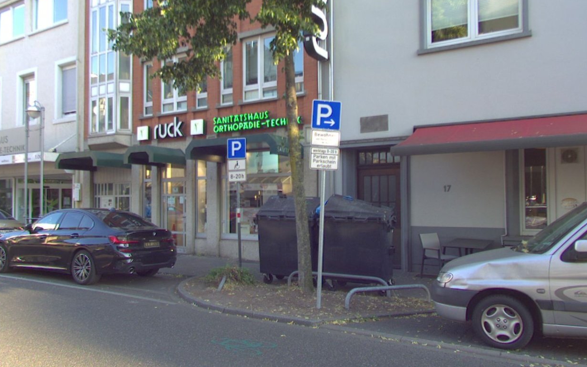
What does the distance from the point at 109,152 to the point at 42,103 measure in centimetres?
443

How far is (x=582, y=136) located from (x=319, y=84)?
5704mm

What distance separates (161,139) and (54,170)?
189 inches

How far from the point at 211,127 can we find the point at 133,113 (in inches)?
124

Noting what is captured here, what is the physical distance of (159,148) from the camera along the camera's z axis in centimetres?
1261

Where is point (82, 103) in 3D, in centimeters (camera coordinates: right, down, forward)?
(-721, -266, 1569)

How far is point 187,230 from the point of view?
13100 mm

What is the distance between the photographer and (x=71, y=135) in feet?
52.2

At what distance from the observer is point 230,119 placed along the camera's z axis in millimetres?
12378

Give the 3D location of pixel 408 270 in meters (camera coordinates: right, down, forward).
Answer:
(2.41, 1.78, 10.25)

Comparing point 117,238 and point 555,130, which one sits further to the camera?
point 117,238

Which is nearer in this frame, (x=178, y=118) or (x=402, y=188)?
(x=402, y=188)

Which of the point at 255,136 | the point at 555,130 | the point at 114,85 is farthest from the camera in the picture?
the point at 114,85

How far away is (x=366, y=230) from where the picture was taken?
7981 millimetres

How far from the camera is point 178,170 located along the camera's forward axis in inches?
620

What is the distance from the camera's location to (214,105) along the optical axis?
12893mm

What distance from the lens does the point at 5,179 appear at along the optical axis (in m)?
17.8

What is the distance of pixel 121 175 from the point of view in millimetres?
14704

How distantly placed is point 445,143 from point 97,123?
10971 mm

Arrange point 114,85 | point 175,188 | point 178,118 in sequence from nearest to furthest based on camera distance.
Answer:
point 178,118 → point 114,85 → point 175,188

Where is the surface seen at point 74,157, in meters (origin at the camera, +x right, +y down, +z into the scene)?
(-6.51, -0.75, 13.58)

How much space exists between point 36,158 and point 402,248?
11.8 m

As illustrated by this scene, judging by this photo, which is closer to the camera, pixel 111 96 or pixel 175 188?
pixel 111 96
